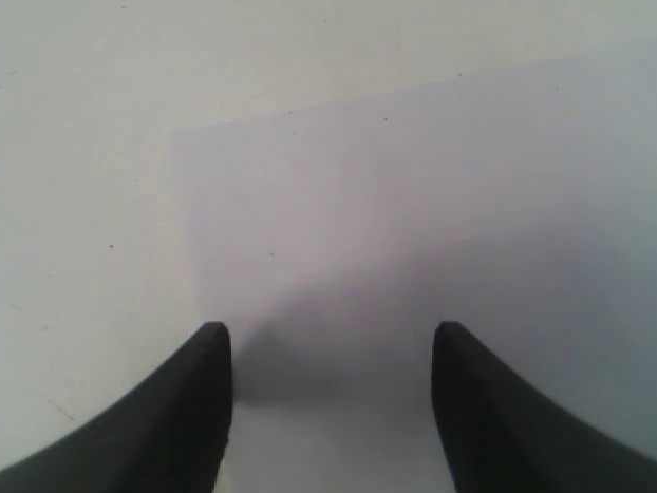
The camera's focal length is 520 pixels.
**Question:** distance camera the white table located at [74, 150]
Give it in inches.
**Answer:** The camera's distance to the white table located at [74, 150] comes out to 5.4 inches.

**Question:** What's the spatial distance between the white paper sheet located at [411, 234] and the point at [364, 83], in inches?
**Answer:** The distance of the white paper sheet located at [411, 234] from the point at [364, 83] is about 1.8 inches.

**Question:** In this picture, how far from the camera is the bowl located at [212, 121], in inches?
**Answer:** I can't answer that: there isn't a bowl in the photo.

**Question:** need distance the point at [137, 266] to the point at [143, 177]
Give it in inches.
**Answer:** From the point at [137, 266] to the point at [143, 177] it is 0.9 inches.

